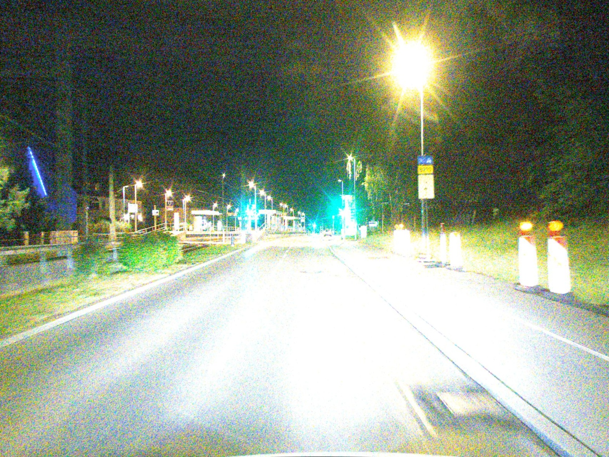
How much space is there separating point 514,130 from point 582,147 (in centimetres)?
1279

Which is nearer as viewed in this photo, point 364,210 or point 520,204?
point 520,204

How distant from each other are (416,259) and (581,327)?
18018 mm

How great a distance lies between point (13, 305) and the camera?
1065 centimetres

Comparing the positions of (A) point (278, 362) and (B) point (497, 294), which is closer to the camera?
(A) point (278, 362)

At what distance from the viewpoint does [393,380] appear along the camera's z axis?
6422 millimetres

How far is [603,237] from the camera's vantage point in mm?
17377

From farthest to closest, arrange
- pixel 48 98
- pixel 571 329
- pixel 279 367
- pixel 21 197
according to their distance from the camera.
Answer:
pixel 21 197 → pixel 48 98 → pixel 571 329 → pixel 279 367

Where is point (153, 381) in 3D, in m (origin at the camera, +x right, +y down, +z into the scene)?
(-1.51, 1.46, 6.17)

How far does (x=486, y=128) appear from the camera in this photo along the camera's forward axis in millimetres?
42361

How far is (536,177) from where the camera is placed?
111 ft

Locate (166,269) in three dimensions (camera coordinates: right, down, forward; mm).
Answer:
(-4642, 1315, 20808)

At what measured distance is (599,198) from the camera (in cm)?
2469

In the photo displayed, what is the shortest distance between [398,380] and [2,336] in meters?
5.26

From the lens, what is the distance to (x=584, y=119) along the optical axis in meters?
22.4

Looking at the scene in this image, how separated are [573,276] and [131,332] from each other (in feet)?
28.4

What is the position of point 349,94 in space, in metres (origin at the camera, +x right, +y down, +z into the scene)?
(3.19, -9.00, 43.20)

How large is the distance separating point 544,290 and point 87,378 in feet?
31.4

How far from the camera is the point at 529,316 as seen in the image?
392 inches

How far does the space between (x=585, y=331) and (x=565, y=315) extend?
4.40ft

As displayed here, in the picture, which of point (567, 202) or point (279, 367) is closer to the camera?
point (279, 367)

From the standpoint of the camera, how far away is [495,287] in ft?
47.5

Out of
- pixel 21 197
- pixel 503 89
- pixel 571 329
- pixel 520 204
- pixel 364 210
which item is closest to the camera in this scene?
pixel 571 329
